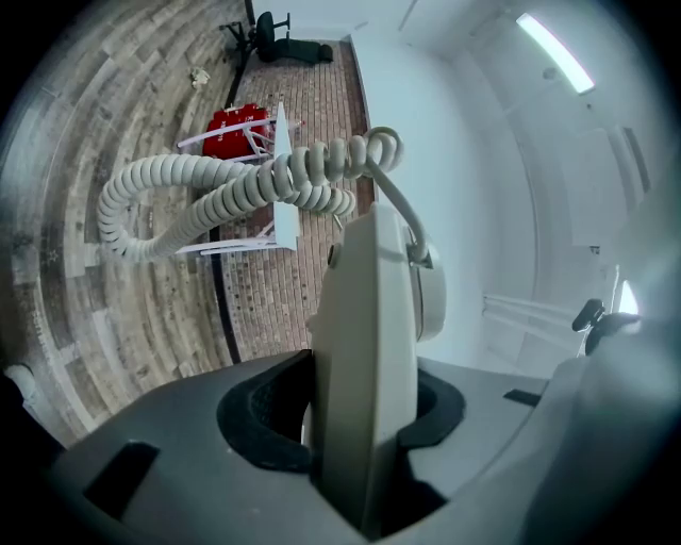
Estimate how far from the lens the spot at pixel (x=303, y=220) is. Reply in plain English.
Answer: The spot at pixel (x=303, y=220) sits 1.26 m from the camera.
Checking: how far is the spot at pixel (x=256, y=259) from my camera right now? Reply in plain English.
Answer: The range from the camera to the spot at pixel (x=256, y=259) is 1.23 m.
Camera distance of the spot at pixel (x=266, y=210)? Reply in plain English.
Answer: From the lens, the spot at pixel (x=266, y=210) is about 1.19 m away.
Find how much deeper the spot at pixel (x=252, y=324) is than the spot at pixel (x=401, y=345) in this image. Reply in plain English.
Answer: The depth gap between the spot at pixel (x=401, y=345) and the farther spot at pixel (x=252, y=324) is 1.21 m.
How far off is the spot at pixel (x=270, y=294) from whoever took this picture? Reply in plain English.
Answer: From where the picture was taken, the spot at pixel (x=270, y=294) is about 1.27 m away.
